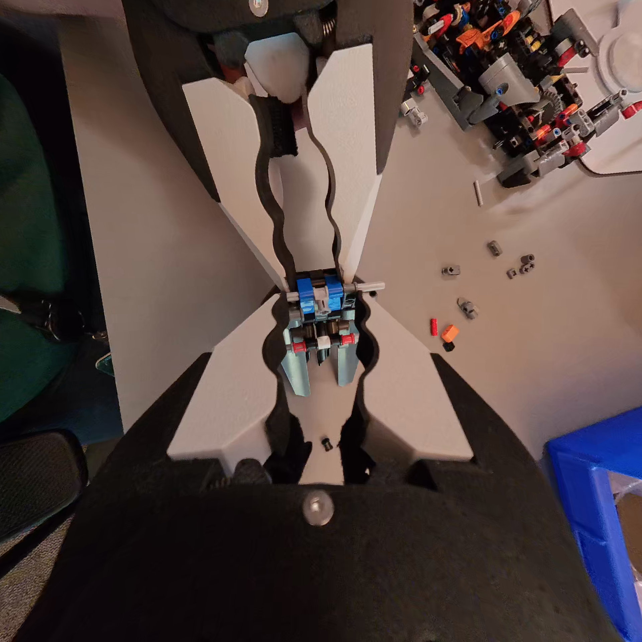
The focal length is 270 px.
* **the spot at pixel column 102, row 73 depth:** 20 centimetres
* **the spot at pixel column 287, row 164 depth:** 23 centimetres
* **the spot at pixel column 540, row 288 depth:** 27 centimetres
